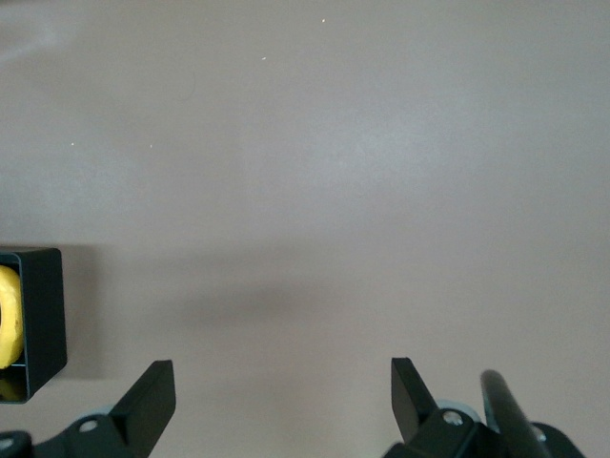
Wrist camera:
Operator: Any box in view? Reply YES or NO.
Robot: YES
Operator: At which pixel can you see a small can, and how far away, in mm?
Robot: Small can not visible
